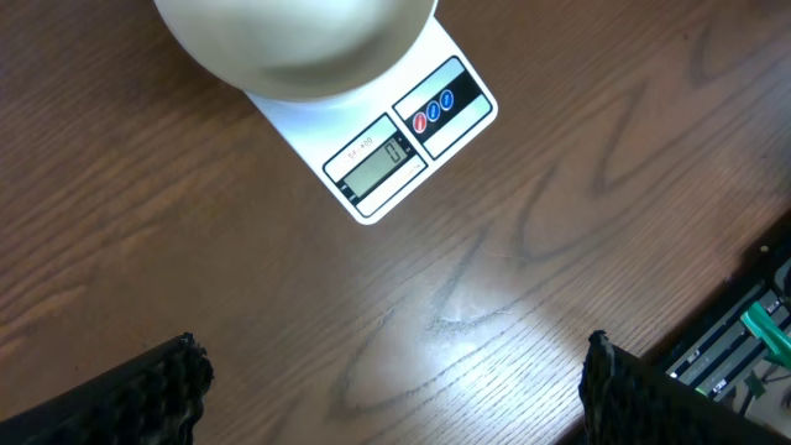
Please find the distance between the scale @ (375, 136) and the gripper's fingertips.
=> 24.5 centimeters
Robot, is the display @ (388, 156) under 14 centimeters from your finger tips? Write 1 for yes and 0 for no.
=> 0
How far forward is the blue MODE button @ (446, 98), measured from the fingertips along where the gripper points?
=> 26.4 centimeters
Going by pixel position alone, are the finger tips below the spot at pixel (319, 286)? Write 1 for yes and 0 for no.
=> 1
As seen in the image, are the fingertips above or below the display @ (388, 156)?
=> Below
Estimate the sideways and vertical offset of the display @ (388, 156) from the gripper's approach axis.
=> Left 0.9 centimeters / down 2.2 centimeters
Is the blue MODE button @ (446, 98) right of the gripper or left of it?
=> Right
